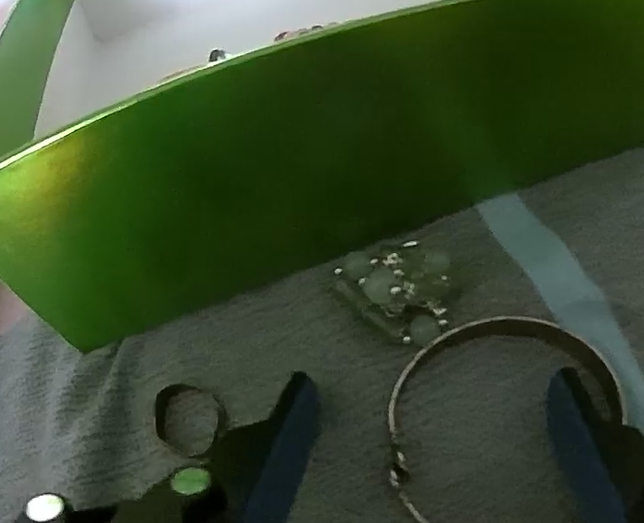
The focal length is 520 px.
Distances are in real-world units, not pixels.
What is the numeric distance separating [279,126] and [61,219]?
5.4 centimetres

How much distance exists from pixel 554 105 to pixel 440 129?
0.04 m

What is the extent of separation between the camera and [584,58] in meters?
0.12

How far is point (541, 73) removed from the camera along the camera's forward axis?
4.59 inches

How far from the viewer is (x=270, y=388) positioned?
13.2 cm

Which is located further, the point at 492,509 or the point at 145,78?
the point at 145,78

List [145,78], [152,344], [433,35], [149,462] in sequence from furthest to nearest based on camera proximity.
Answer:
[145,78], [152,344], [149,462], [433,35]

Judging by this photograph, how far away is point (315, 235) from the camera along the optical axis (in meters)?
0.14

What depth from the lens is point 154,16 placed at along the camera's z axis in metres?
0.26

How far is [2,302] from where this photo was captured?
0.17 metres

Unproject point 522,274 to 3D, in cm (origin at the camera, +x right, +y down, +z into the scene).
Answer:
(5.6, 0.4, 13.7)

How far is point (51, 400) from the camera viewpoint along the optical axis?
14.0 centimetres

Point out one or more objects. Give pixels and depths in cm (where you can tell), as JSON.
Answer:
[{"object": "green box", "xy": [345, 137], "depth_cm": 11.6}, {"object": "dark ring", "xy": [189, 420]}]

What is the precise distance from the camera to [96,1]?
0.24 m

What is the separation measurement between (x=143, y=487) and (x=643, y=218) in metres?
0.17

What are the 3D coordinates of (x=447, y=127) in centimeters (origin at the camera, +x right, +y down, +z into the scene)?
(3.0, -3.3, 12.3)

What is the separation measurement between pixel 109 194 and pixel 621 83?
140 mm

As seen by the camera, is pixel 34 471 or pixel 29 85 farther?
pixel 29 85
